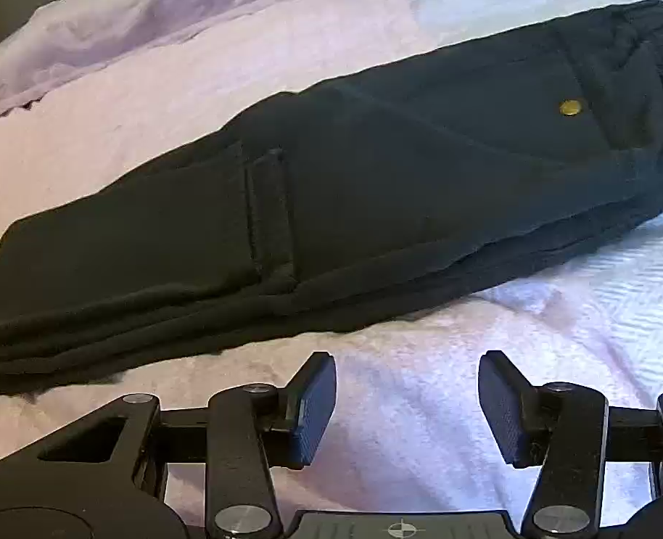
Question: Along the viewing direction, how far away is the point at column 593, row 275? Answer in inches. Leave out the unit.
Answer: 10.4

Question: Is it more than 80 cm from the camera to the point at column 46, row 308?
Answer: No.

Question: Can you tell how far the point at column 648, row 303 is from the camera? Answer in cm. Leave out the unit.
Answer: 24.1

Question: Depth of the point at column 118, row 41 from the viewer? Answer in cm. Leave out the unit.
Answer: 78.2

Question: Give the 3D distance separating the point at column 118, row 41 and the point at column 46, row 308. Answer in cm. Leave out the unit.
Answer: 62.1

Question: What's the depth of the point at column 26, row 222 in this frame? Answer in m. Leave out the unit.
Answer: 0.426

